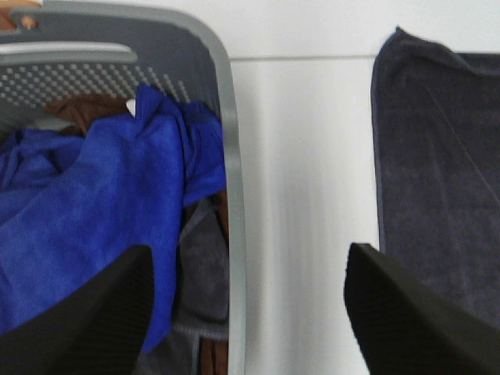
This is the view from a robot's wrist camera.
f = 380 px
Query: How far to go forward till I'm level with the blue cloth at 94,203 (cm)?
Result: 18.2
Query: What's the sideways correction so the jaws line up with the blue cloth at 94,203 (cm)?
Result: 12.1 left
